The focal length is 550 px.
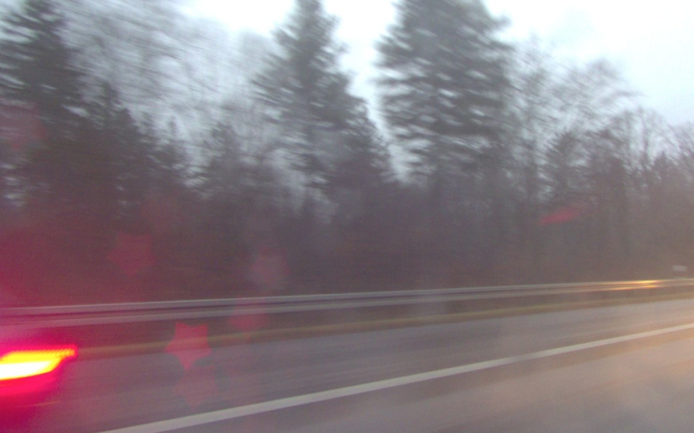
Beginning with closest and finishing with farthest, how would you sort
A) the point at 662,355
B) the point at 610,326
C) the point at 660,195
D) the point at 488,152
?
the point at 662,355 → the point at 610,326 → the point at 488,152 → the point at 660,195

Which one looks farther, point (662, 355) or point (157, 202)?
point (157, 202)

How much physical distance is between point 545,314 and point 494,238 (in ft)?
157

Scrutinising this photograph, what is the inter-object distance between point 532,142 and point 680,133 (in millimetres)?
31391

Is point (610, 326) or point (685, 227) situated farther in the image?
point (685, 227)

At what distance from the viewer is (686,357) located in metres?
7.94

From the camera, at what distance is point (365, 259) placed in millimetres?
22483

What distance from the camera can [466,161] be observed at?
1451 inches

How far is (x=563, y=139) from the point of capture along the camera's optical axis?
41.2m

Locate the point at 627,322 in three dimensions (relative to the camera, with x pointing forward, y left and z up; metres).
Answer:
(12.58, -6.56, -2.39)

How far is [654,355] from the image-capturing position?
8243mm

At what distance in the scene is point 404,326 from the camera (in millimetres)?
11856

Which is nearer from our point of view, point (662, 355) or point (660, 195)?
point (662, 355)

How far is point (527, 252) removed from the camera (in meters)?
50.5

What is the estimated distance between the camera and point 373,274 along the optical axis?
23530 millimetres

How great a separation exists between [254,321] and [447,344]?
23.3 ft

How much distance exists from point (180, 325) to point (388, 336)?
5.88 metres

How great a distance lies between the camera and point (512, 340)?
390 inches

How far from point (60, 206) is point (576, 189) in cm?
3825

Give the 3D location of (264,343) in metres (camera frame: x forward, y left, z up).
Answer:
(9.52, 1.41, -2.13)

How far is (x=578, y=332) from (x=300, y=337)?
559 centimetres

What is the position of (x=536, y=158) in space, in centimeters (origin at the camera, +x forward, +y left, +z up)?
(4753, -1633, 478)

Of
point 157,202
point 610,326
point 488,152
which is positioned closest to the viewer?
point 610,326
